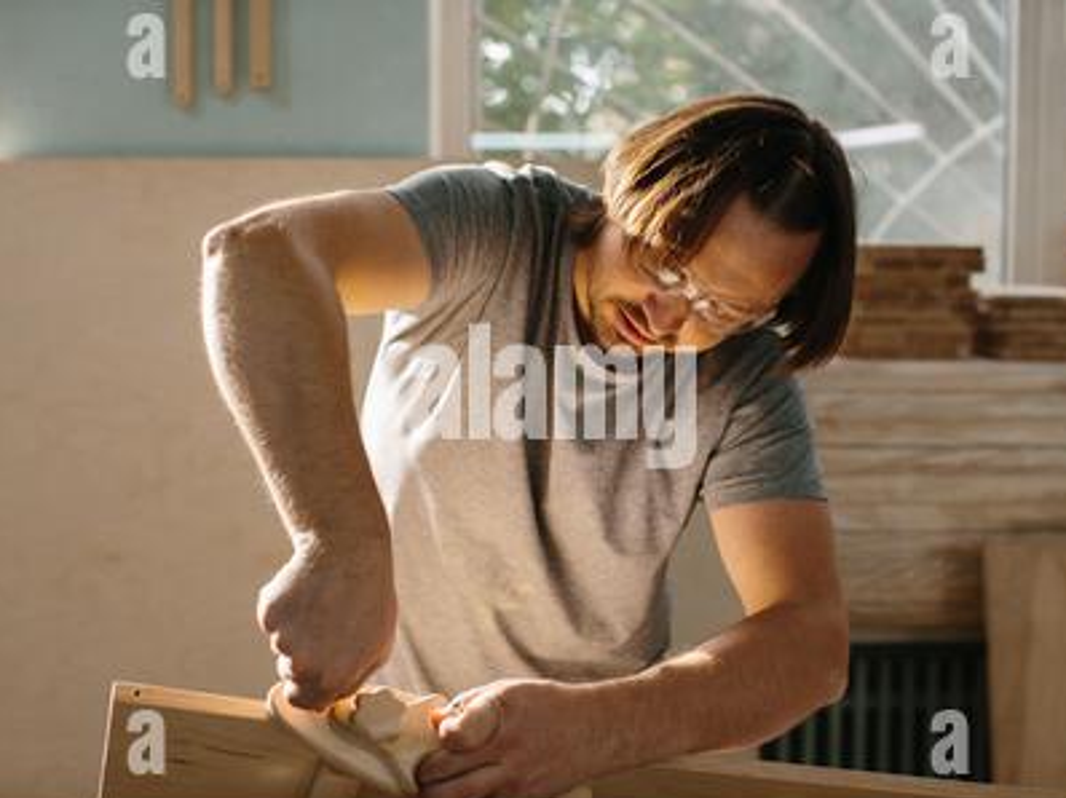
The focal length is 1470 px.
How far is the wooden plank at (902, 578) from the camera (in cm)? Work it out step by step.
Edge pixels: (843, 582), (981, 582)
Actual span ≈ 26.1 cm
Apparent span = 981 - 843 = 138 px
Distance = focal length * actual span / apparent span = 1470 * 26.1 / 138 = 278.0 cm
